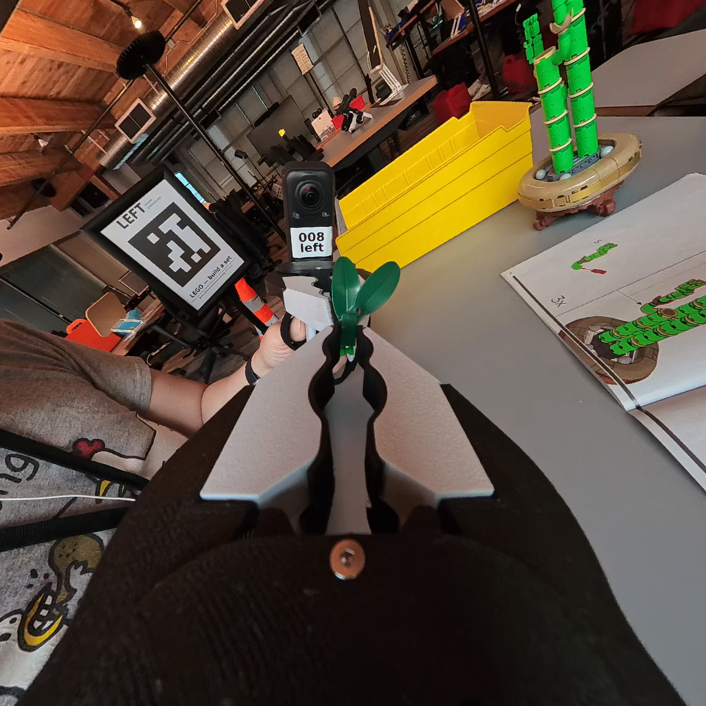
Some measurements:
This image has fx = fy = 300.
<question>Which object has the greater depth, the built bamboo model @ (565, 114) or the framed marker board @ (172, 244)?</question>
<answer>The framed marker board</answer>
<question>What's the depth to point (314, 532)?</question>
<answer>24.5 cm</answer>
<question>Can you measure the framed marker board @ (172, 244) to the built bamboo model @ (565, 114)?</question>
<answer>82.2 cm</answer>
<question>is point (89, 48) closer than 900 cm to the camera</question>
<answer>Yes</answer>
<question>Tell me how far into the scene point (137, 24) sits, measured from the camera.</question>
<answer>401.4 cm</answer>
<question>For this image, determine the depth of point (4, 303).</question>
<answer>409.3 cm</answer>
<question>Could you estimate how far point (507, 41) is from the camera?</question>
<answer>276.9 cm</answer>
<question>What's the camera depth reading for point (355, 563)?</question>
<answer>5.2 cm</answer>
